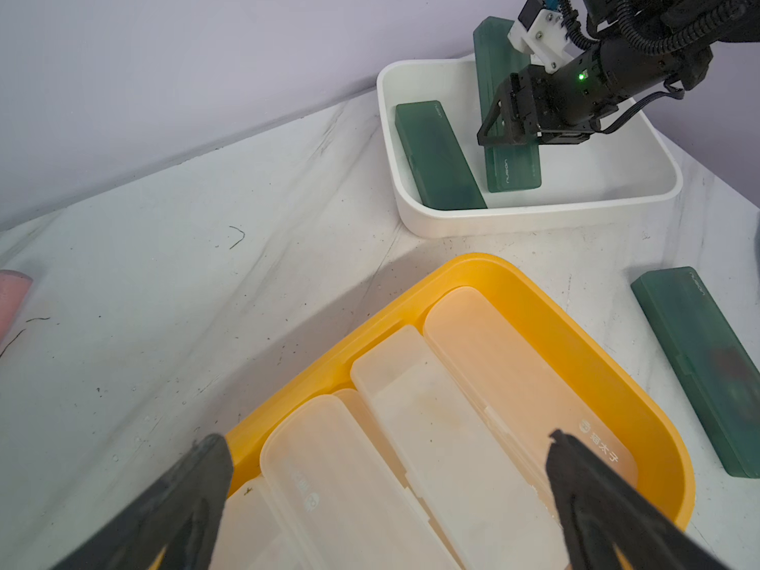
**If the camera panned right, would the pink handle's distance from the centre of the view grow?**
yes

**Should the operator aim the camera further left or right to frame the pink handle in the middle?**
left

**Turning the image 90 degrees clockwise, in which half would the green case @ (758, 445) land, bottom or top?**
bottom

